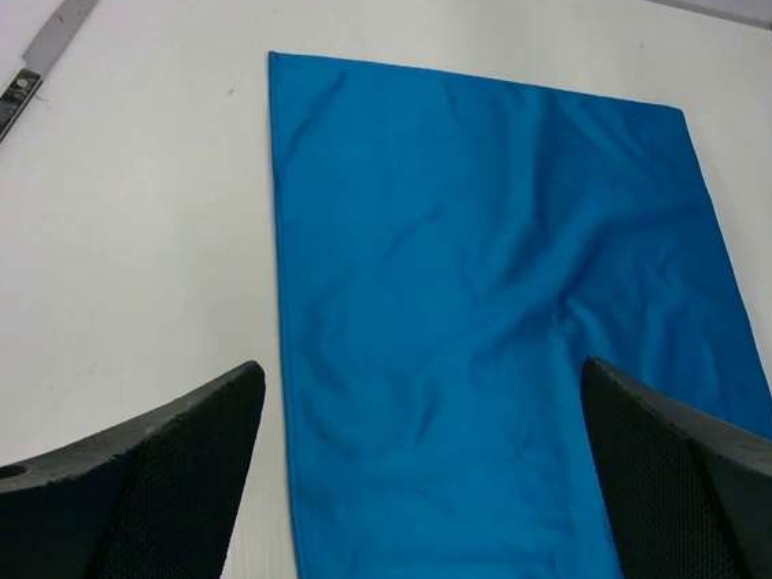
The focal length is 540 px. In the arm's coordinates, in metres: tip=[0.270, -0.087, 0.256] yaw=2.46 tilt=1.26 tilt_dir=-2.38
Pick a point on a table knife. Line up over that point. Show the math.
Table knife: at (39, 63)
Spot straight below the gripper: (291, 438)
Offset right in the image ~ -0.201 m
Offset up in the image ~ 0.251 m
Image right, in the arm's axes = (cos(yaw), sin(yaw)) = (cos(2.46), sin(2.46)) = (-0.777, 0.630)
Image up, in the arm's axes = (-sin(yaw), cos(yaw)) = (-0.630, -0.777)
Move = offset right * image right + offset up * image up = -0.201 * (-0.777, 0.630) + 0.251 * (-0.630, -0.777) = (-0.002, -0.322) m
Target = tip + move = (0.270, -0.087) + (-0.002, -0.322) = (0.268, -0.409) m
Length of the move = sqrt((-0.002)**2 + (-0.322)**2) = 0.322 m
Lined up before moving (within 0.02 m)? 0.322 >= 0.02, so no
